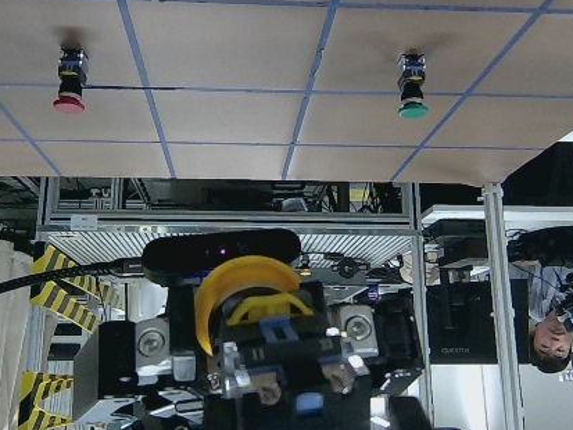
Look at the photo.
Input: I need to know: is the spot at pixel (475, 144) over 300 centimetres from the camera? Yes or no?
Output: No
Input: The spot at pixel (490, 118) is how far from the camera, in cm? Round it. Write numbers in words.
Output: One hundred six centimetres
Input: Guess how far the spot at pixel (149, 251) is from the lens. I need it in cm. Round it. Write numbers in words.
Output: Thirty-two centimetres
Input: Kindly provide the distance between the spot at pixel (525, 218) and the spot at pixel (163, 219). I need it in cm. Round it. Write numbers in words.
Output: One hundred fourteen centimetres
